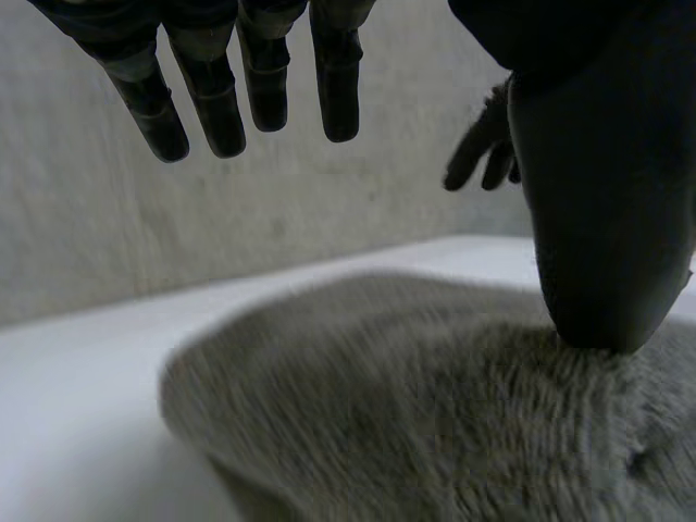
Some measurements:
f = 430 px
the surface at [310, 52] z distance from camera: 68.8 centimetres
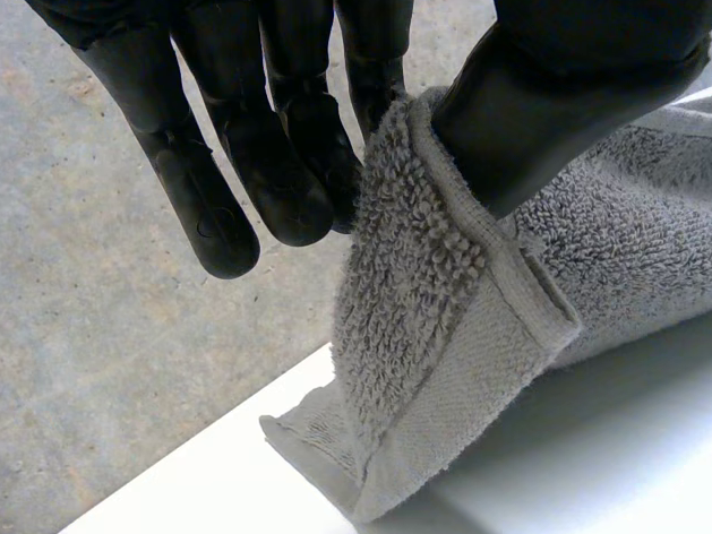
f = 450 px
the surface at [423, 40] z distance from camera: 66.3 centimetres
